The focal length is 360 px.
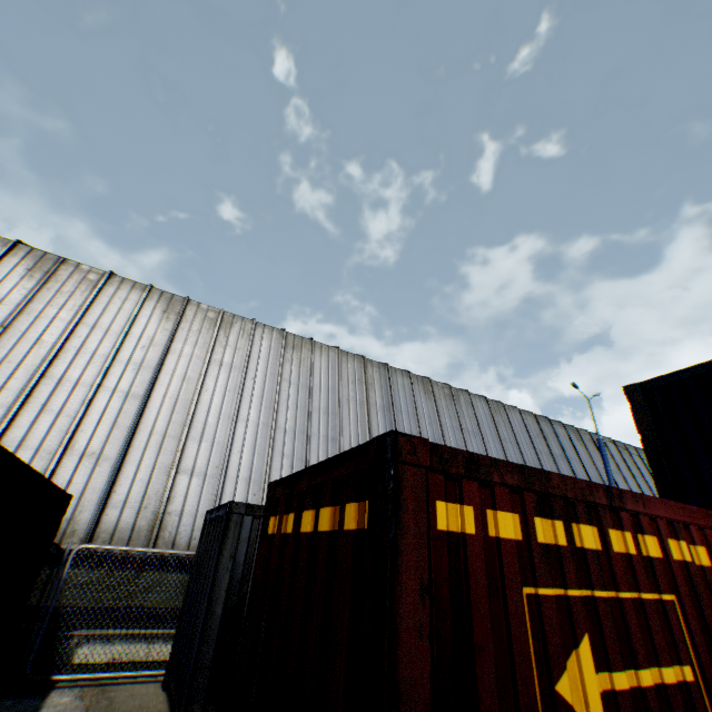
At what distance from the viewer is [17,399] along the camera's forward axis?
32.9 feet

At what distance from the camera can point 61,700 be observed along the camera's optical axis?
225 inches

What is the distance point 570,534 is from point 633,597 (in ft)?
2.44

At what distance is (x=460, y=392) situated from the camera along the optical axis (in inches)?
824

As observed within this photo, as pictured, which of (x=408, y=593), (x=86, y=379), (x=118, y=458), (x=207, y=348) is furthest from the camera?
(x=207, y=348)

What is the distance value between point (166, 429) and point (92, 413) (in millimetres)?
2075

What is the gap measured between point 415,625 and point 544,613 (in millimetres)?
1063

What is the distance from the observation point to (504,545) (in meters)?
2.34

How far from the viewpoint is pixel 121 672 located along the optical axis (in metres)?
6.57

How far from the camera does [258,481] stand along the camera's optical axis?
12.0 m

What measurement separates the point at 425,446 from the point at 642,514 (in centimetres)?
250

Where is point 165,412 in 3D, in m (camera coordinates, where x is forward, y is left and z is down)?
(11.84, 6.34, 1.87)

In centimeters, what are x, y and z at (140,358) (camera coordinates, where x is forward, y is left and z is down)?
(1253, 758, 10)

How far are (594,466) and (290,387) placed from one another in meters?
21.1

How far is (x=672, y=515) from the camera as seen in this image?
136 inches

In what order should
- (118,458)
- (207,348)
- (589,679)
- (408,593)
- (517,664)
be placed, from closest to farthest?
(408,593) → (517,664) → (589,679) → (118,458) → (207,348)

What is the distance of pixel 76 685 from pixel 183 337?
33.4 ft

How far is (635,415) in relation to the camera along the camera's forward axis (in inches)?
296

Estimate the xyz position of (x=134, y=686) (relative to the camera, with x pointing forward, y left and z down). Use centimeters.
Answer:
(646, 403, 601)

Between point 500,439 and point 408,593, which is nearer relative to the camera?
point 408,593

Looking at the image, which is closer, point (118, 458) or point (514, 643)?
point (514, 643)

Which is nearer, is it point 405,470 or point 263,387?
point 405,470

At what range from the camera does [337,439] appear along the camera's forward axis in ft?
47.9
